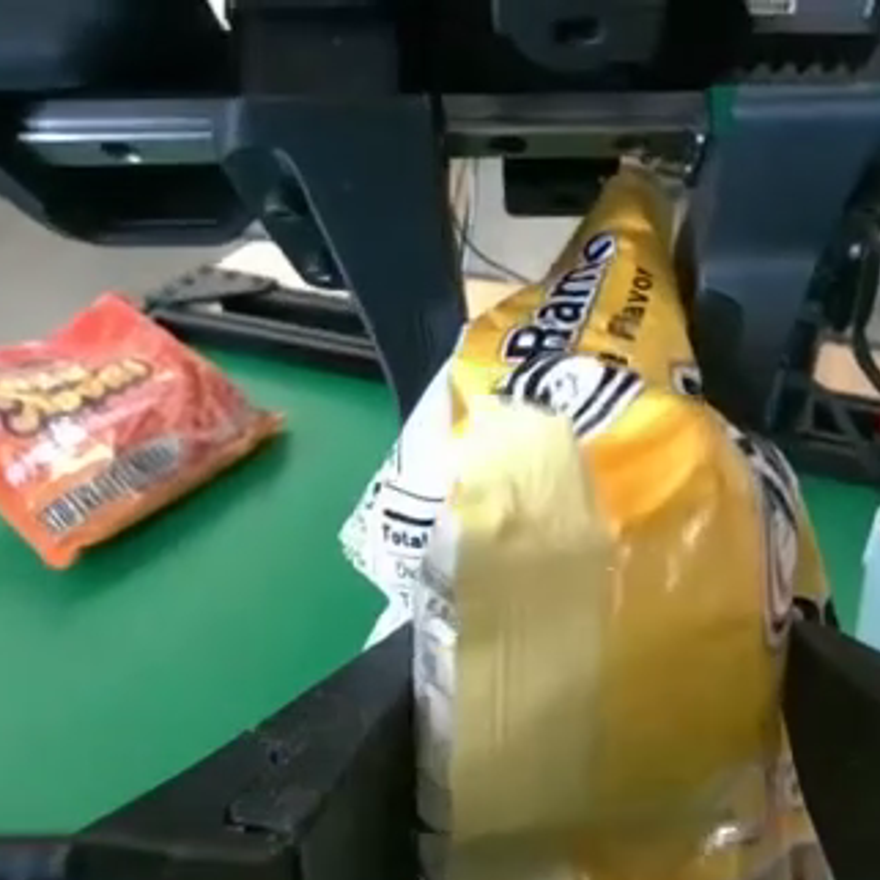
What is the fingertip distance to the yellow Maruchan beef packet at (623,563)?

31mm.

